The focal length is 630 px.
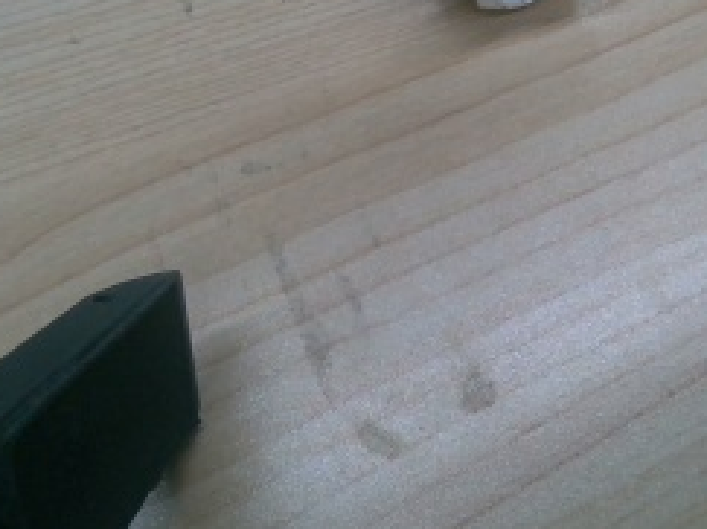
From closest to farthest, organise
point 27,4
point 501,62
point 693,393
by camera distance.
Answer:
point 693,393 < point 501,62 < point 27,4

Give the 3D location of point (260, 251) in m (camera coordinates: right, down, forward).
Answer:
(-0.016, -0.002, 0.113)

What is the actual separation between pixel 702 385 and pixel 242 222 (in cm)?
8.2

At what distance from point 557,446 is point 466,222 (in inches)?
1.61

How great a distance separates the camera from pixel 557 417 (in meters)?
0.095

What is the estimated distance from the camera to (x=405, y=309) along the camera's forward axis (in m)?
0.106

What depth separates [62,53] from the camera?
0.138 metres

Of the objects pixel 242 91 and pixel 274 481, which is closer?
pixel 274 481

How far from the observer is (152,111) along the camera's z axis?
0.423 ft

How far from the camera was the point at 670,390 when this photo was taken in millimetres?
95

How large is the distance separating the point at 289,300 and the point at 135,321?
1.36 inches

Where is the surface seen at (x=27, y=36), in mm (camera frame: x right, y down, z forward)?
(-68, -48, 141)

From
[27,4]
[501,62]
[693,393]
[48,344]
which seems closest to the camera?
[48,344]

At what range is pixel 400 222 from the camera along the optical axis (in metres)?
0.113

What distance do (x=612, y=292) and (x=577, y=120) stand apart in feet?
0.118

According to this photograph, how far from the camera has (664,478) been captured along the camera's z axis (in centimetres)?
9.0

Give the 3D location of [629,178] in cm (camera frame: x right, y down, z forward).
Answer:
(5.1, -1.6, 11.1)

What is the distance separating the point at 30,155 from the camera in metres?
0.128

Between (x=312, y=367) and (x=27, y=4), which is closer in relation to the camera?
(x=312, y=367)

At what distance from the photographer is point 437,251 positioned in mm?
109

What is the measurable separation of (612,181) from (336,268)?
5.3 cm

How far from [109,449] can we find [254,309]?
4.0cm
